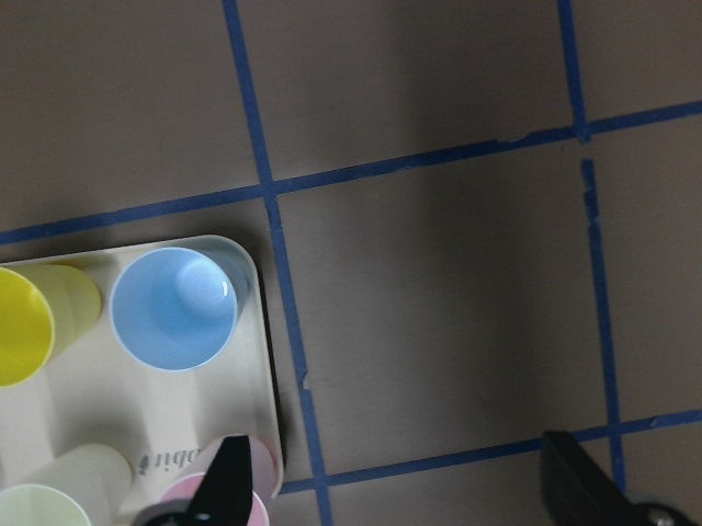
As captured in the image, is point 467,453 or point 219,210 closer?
point 219,210

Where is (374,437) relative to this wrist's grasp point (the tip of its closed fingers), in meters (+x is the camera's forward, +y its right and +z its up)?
(0.250, 0.004, -0.082)

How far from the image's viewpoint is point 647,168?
0.387 m

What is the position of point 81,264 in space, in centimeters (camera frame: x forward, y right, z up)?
(38.4, -20.6, 0.0)

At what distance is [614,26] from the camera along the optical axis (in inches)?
14.74

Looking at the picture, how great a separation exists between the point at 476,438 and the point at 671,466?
16.4 cm

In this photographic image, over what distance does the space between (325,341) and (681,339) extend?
0.930 ft

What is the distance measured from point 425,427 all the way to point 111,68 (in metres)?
0.365

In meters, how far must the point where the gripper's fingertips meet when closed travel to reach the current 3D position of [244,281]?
0.236

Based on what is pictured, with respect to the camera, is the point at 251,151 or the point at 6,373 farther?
the point at 251,151

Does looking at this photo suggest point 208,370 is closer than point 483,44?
No

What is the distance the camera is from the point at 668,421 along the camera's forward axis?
0.412 metres

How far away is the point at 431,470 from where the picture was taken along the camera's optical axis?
415 mm

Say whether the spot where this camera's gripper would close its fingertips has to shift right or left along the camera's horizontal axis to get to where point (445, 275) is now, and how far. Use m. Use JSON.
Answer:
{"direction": "right", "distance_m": 0.059}

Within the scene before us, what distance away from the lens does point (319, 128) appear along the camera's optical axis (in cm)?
38.0

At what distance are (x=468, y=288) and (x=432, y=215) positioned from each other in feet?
0.211

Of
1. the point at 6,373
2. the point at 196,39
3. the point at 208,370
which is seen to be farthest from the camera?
the point at 208,370

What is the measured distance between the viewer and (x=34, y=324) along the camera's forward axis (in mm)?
361

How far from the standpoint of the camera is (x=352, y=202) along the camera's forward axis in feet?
1.271

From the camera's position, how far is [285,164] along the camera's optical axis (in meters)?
0.383

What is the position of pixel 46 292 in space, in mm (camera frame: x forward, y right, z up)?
(313, -190, -17)

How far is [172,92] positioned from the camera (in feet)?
1.232

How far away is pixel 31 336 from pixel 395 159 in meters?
0.288

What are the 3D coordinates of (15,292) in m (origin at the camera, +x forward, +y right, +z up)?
(0.357, -0.238, -0.019)

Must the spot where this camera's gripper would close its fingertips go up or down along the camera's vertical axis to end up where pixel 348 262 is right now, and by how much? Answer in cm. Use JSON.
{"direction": "up", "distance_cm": 5.9}

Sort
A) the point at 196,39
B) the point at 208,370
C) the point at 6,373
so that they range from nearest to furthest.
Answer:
the point at 6,373 < the point at 196,39 < the point at 208,370

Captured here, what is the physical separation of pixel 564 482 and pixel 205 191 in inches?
12.74
